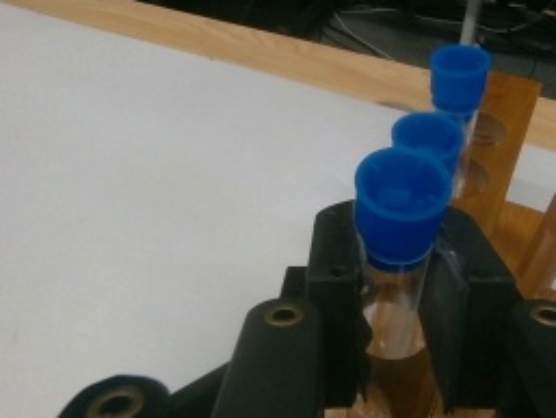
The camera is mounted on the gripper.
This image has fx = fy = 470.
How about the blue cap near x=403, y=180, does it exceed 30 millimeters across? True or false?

False.

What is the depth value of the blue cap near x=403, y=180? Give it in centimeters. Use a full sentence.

In this image, the depth of the blue cap near x=403, y=180 is roughly 8.0 centimeters.

